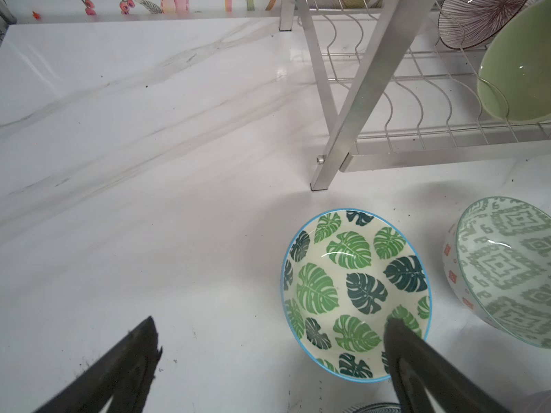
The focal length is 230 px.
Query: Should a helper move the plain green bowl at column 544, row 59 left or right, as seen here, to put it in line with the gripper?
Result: left
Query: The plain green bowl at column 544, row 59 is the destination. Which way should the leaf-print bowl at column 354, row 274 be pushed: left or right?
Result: right
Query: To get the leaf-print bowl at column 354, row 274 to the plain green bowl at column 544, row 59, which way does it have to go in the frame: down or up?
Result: up
